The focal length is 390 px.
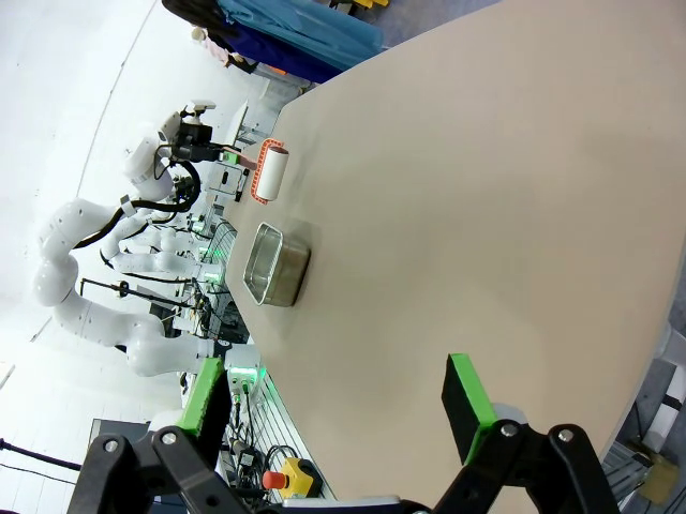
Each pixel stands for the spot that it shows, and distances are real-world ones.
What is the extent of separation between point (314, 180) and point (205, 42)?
4915mm

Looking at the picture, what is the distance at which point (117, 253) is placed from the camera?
6.115ft

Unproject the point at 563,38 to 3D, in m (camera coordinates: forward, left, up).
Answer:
(0.269, -0.198, 0.205)

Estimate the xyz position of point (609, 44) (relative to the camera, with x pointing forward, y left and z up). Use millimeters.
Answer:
(225, -214, 178)

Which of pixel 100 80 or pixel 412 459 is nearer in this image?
pixel 412 459

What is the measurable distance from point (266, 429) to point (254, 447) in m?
0.10

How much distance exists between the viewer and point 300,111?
0.95m

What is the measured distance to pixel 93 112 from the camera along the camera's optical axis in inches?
154.86

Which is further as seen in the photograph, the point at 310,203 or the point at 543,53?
the point at 310,203

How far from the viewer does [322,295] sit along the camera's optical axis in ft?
1.82

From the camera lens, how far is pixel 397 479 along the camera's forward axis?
12.58 inches

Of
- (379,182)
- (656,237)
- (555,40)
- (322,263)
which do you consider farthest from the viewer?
(322,263)

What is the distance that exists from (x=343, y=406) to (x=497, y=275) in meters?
0.24

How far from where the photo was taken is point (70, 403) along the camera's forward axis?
10.453ft

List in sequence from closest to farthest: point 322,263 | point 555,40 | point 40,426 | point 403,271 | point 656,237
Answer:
point 656,237
point 555,40
point 403,271
point 322,263
point 40,426

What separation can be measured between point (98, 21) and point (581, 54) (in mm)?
5700

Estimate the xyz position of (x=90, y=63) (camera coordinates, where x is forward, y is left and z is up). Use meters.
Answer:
(3.753, 3.258, 2.582)

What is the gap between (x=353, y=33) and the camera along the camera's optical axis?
1.95 meters

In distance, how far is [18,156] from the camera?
11.471ft

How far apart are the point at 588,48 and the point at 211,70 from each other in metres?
5.38

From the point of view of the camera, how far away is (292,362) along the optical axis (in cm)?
58.6

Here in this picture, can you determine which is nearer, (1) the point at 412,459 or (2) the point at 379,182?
(1) the point at 412,459

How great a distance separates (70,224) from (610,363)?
98.4cm
